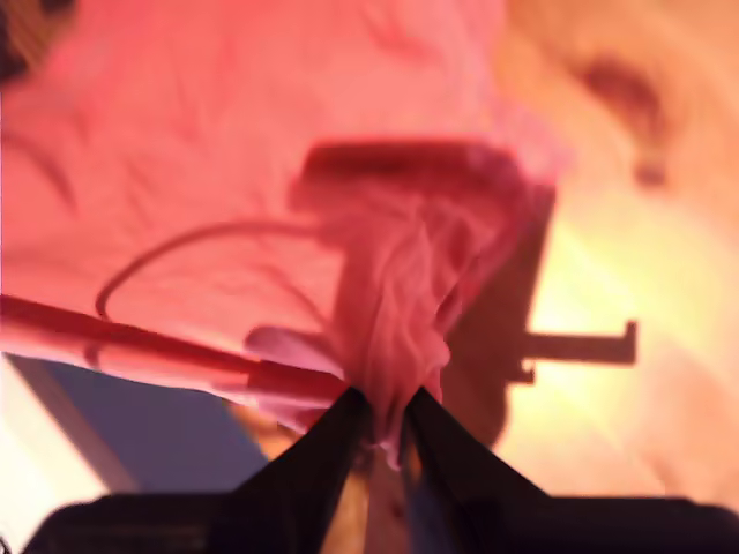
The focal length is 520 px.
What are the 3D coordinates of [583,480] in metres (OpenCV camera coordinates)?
(0.092, 0.090, 0.234)

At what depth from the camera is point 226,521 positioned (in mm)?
54

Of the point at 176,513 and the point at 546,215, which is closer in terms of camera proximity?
the point at 176,513

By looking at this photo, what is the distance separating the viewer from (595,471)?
0.763 ft

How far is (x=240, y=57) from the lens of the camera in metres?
0.24

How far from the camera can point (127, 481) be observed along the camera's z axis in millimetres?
280

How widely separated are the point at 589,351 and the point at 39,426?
0.28 m

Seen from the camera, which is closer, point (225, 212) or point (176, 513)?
point (176, 513)

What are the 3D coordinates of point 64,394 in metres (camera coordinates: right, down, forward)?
(-0.170, 0.064, 0.288)

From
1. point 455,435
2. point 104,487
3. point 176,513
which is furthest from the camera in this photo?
point 104,487

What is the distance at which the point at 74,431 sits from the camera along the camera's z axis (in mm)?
284

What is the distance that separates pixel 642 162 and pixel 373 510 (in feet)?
0.66

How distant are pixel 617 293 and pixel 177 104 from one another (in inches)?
8.70

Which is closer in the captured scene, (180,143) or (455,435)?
(455,435)

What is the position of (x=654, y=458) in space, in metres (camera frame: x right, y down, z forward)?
(0.120, 0.079, 0.228)

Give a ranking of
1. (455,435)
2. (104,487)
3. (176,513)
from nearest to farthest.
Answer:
1. (176,513)
2. (455,435)
3. (104,487)

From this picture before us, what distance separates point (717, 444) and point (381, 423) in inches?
7.10

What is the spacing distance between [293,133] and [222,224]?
0.182 ft

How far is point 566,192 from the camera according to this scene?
9.26 inches

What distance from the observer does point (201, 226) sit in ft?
0.83

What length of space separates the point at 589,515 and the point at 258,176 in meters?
0.22

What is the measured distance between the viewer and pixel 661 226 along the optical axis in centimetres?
22.8

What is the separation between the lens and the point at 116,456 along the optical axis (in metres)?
0.28
